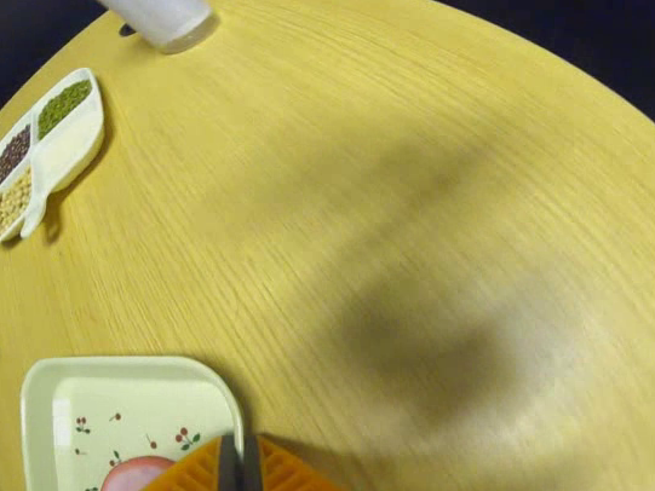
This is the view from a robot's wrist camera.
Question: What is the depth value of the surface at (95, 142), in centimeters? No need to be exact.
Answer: 24 centimeters

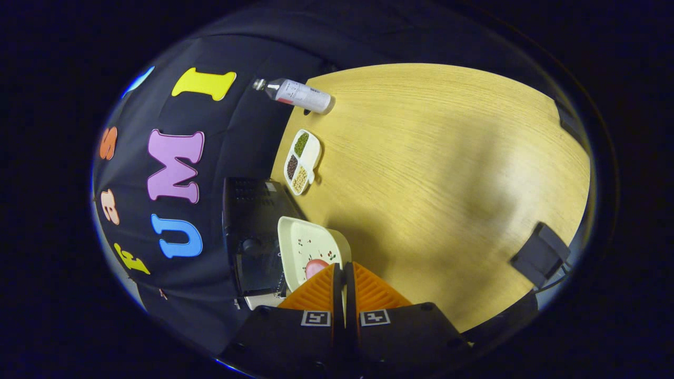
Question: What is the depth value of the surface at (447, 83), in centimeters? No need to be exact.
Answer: 15 centimeters

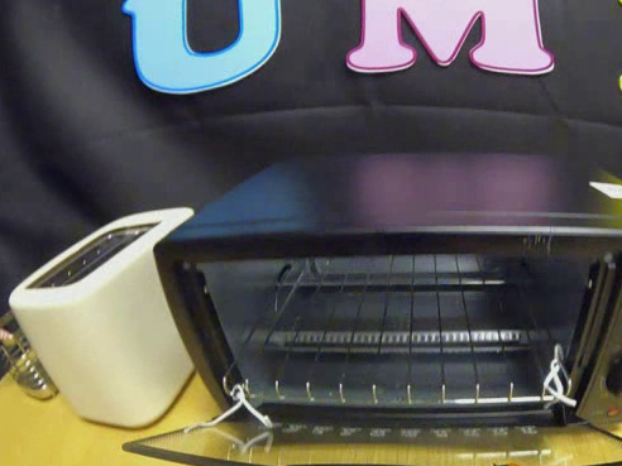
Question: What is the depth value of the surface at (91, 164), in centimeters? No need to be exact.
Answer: 74 centimeters

